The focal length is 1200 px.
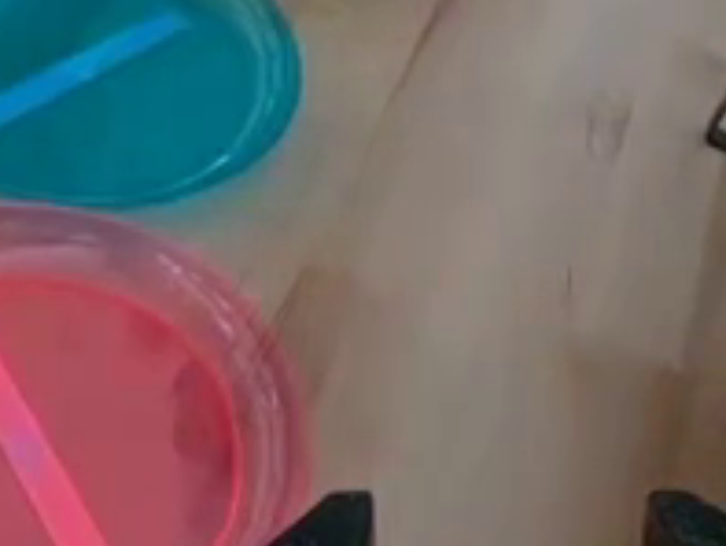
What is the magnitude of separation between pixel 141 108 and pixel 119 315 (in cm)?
9.0

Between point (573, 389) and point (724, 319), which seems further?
point (724, 319)

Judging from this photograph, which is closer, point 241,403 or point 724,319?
point 241,403

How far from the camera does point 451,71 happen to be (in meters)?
0.48

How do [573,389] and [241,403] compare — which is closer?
[241,403]

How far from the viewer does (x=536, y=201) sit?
446 millimetres

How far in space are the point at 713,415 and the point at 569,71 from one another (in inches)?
6.61

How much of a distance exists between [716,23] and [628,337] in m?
0.20

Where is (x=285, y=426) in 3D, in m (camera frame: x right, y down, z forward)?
(-0.023, 0.046, 0.357)

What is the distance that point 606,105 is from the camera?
0.49 m

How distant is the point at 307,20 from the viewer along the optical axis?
1.571ft

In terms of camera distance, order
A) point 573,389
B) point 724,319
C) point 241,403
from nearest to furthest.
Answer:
point 241,403 → point 573,389 → point 724,319

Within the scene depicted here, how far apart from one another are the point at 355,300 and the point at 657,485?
4.54 inches

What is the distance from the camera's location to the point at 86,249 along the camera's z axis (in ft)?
1.24

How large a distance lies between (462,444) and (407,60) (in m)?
0.17

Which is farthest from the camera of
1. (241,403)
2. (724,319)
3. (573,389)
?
(724,319)

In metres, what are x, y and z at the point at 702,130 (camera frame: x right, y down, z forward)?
(0.143, -0.059, 0.499)

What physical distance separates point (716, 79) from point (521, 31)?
0.09 meters

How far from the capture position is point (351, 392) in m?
0.37

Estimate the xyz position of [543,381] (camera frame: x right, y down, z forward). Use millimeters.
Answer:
(60, 36, 394)

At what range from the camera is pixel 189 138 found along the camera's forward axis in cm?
41.9

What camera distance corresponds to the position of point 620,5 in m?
0.54

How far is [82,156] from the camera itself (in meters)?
0.40
